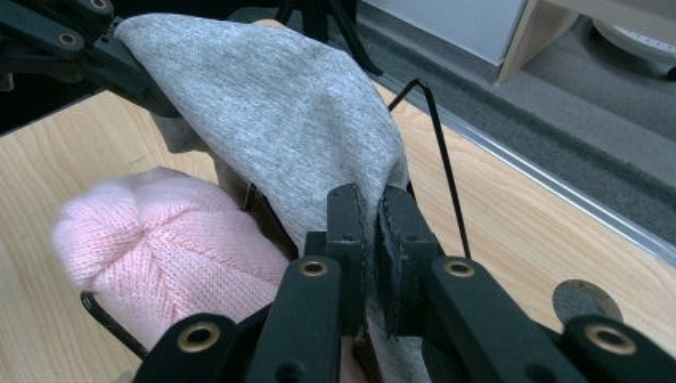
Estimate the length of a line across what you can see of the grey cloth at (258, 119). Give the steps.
True size ≈ 5.0 cm
Endpoints: (226, 161), (318, 43)
Size in the image = √((318 − 226)² + (161 − 43)²) = 150 px
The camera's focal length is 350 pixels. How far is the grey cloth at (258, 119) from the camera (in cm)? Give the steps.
Distance from the camera = focal length × true size ÷ size in the image = 350 × 5.0 ÷ 150 = 11.7 cm
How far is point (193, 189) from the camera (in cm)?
11.6
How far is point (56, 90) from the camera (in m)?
1.221
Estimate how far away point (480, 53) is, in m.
1.313
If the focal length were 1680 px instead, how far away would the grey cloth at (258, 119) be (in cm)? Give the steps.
Distance from the camera = focal length × true size ÷ size in the image = 1680 × 5.0 ÷ 150 = 56.0 cm
